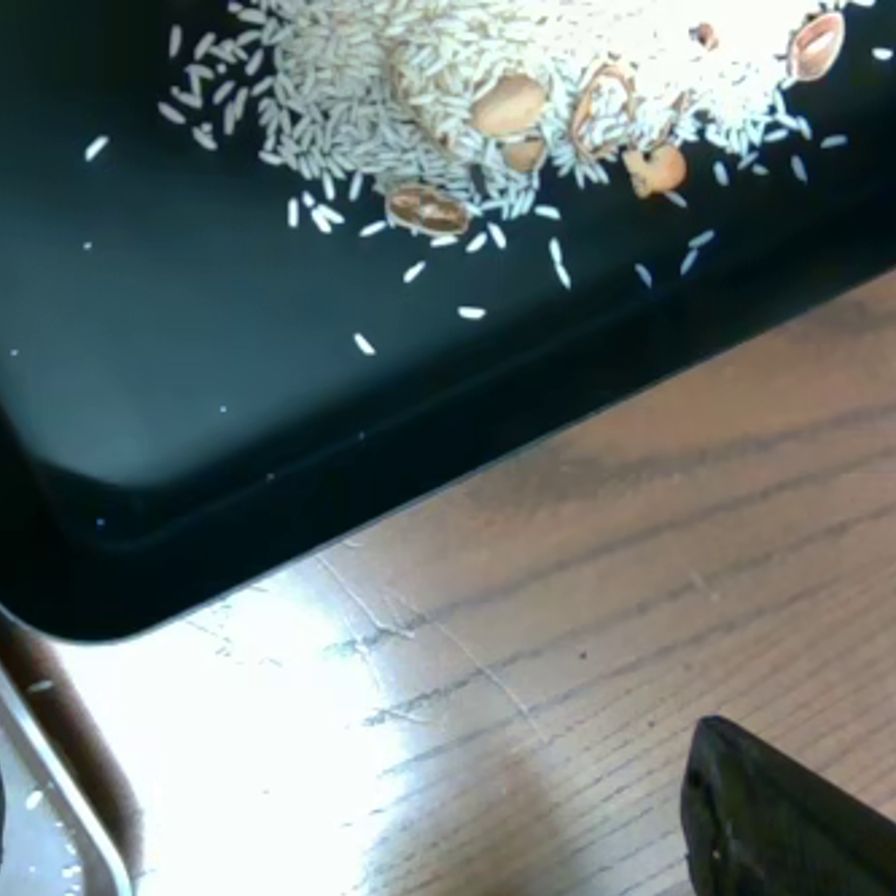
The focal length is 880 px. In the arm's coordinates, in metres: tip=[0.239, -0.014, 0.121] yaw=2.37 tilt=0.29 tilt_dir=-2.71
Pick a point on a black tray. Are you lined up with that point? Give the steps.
Black tray: pixel (14, 324)
Spot straight below the gripper: (280, 570)
Gap right in the image: about -0.061 m
Gap up in the image: about 0.053 m
Image right, in the arm's axes = (cos(yaw), sin(yaw)) = (cos(2.37), sin(2.37)) = (-0.717, 0.697)
Image up, in the arm's axes = (-sin(yaw), cos(yaw)) = (-0.697, -0.717)
Move = gap right * image right + gap up * image up = -0.061 * (-0.717, 0.697) + 0.053 * (-0.697, -0.717) = (0.007, -0.081) m
New position = tip + move = (0.239, -0.014) + (0.007, -0.081) = (0.246, -0.095) m
Length of the move = sqrt(0.007^2 + (-0.081)^2) = 0.081 m
Lined up (within 0.02 m)? 0.081 >= 0.02, so no
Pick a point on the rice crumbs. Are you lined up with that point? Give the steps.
Rice crumbs: pixel (523, 84)
Spot straight below the gripper: (280, 570)
Gap right in the image: about 0.059 m
Gap up in the image: about 0.109 m
Image right, in the arm's axes = (cos(yaw), sin(yaw)) = (cos(2.37), sin(2.37)) = (-0.717, 0.697)
Image up, in the arm's axes = (-sin(yaw), cos(yaw)) = (-0.697, -0.717)
Move = gap right * image right + gap up * image up = 0.059 * (-0.717, 0.697) + 0.109 * (-0.697, -0.717) = (-0.118, -0.037) m
New position = tip + move = (0.239, -0.014) + (-0.118, -0.037) = (0.121, -0.051) m
Length of the move = sqrt((-0.118)^2 + (-0.037)^2) = 0.124 m
Lined up (within 0.02 m)? 0.124 >= 0.02, so no
